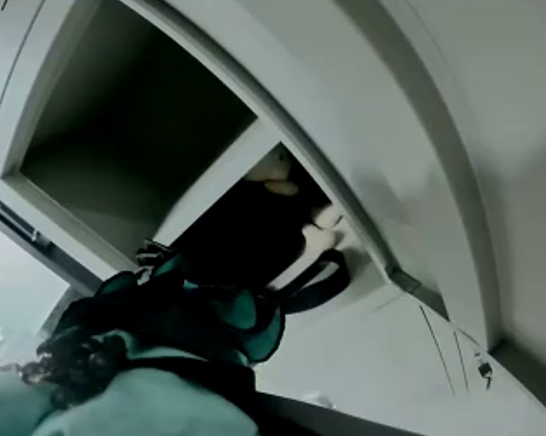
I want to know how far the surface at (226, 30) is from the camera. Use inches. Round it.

6 in or so.

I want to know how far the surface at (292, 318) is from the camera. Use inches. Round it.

14 in or so.

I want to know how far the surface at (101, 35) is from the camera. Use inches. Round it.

10 in or so.

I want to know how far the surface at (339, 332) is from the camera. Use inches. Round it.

14 in or so.

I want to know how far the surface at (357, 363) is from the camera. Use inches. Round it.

15 in or so.

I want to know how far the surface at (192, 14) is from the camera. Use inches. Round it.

7 in or so.

